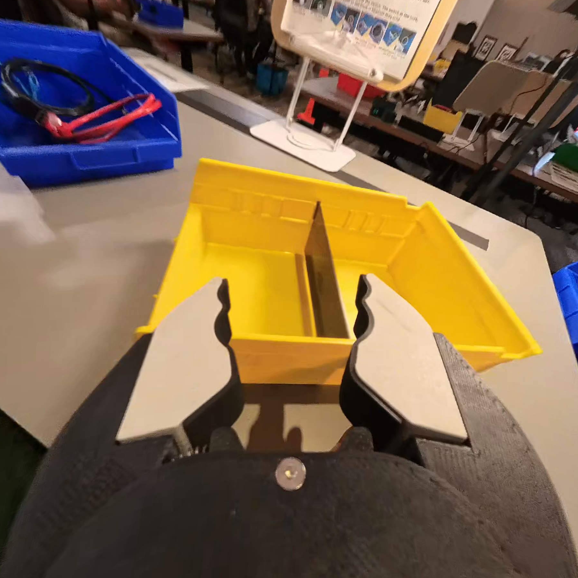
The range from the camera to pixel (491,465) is 2.1 in.
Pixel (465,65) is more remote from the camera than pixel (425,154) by 26.4 in.
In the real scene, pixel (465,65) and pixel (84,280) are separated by 125.8 in, point to point.
